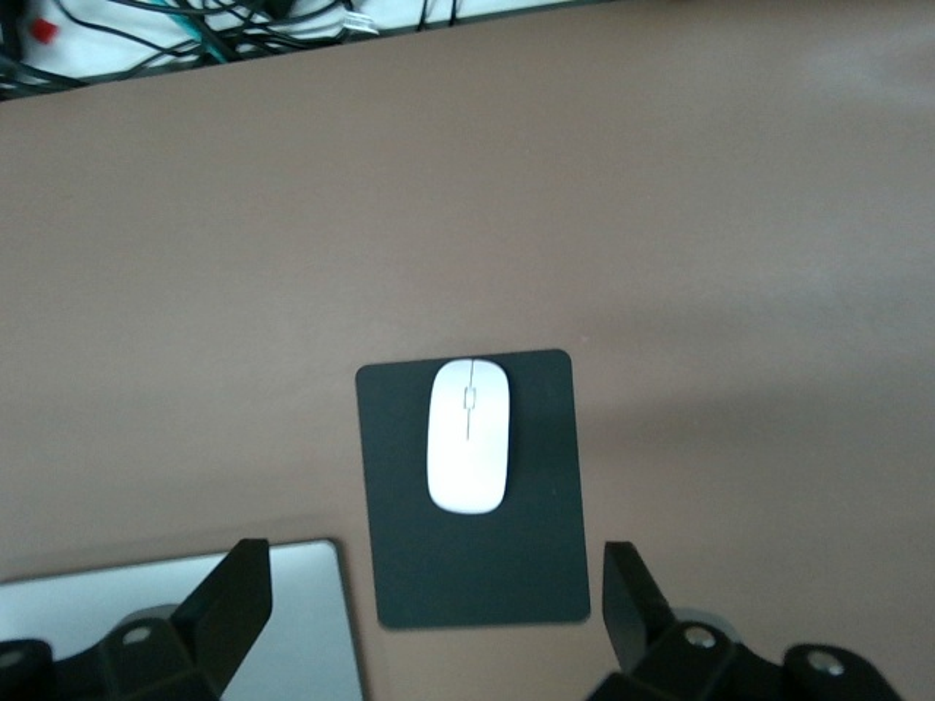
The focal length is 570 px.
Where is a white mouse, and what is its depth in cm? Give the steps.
Pixel: (469, 409)
Endpoints: (464, 513), (471, 360)
Size in pixels = sqrt((471 - 464)^2 + (513 - 360)^2) = 153 px
Real size: about 11.1 cm
Depth = focal length * real size / size in pixels = 570 * 11.1 / 153 = 41.4 cm
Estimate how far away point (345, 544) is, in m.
0.43
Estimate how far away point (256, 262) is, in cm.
43.6
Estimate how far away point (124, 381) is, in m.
0.45
